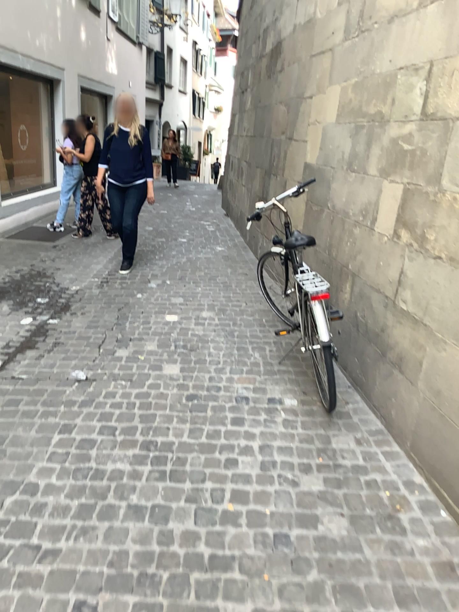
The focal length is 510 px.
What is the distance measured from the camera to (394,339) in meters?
2.60

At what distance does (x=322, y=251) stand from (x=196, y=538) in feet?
7.73

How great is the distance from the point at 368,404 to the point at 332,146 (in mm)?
1875

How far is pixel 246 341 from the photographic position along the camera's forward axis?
144 inches

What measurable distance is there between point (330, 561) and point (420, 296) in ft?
4.08

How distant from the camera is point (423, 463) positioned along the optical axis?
2.27 m

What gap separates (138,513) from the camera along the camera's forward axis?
6.59 feet

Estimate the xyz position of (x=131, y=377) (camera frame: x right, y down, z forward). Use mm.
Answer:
(-595, 481, 3098)

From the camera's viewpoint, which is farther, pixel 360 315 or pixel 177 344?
pixel 177 344

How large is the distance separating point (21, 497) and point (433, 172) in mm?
2291

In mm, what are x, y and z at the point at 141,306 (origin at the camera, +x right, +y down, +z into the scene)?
(-743, 57, 4289)

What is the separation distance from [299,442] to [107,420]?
0.99 meters

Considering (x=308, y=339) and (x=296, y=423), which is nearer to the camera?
(x=296, y=423)

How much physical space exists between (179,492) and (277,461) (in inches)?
19.4

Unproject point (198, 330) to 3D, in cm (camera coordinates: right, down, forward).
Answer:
(-23, 23, 384)

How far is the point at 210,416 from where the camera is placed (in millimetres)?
2713

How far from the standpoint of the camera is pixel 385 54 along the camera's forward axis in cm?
288

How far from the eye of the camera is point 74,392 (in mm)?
2916

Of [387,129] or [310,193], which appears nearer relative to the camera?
[387,129]

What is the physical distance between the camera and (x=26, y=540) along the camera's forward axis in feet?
6.08

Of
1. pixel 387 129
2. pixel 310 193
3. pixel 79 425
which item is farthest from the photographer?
pixel 310 193

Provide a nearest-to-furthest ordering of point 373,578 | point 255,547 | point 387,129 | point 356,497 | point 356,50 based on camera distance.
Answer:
point 373,578
point 255,547
point 356,497
point 387,129
point 356,50

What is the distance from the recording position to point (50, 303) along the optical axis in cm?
428
